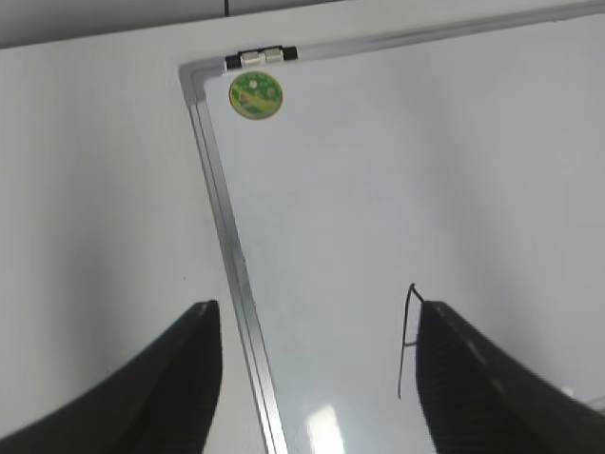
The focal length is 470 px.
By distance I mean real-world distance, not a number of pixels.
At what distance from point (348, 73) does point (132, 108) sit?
22.5 cm

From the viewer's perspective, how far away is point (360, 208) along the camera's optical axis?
466mm

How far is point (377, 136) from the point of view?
19.09 inches

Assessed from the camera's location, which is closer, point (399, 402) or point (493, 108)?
point (399, 402)

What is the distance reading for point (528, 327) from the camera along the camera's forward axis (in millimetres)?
464

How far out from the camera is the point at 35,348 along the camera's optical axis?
0.407 metres

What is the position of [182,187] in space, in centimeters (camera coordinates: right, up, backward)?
(-11.6, 3.9, -45.2)

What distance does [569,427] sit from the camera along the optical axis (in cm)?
6.8

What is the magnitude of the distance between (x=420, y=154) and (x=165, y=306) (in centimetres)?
29.5

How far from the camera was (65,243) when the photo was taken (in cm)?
42.8

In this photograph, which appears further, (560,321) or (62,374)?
(560,321)

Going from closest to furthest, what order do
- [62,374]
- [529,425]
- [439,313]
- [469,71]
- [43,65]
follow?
[529,425] < [439,313] < [62,374] < [43,65] < [469,71]

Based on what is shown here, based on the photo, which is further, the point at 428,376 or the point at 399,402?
the point at 399,402

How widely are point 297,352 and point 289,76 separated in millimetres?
277

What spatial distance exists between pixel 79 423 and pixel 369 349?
1.285 ft

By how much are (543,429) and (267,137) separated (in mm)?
424

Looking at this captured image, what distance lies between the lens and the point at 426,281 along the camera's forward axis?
46.0 centimetres

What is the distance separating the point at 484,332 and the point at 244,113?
319 mm

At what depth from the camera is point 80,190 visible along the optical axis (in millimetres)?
439

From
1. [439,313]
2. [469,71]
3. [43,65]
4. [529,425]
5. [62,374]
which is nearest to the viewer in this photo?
[529,425]

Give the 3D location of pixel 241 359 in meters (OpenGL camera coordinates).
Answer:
(-0.055, -0.119, -0.428)

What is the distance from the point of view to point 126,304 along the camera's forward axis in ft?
1.392

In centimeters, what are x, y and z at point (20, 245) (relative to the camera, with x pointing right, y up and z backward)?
(-25.2, -1.6, -42.2)
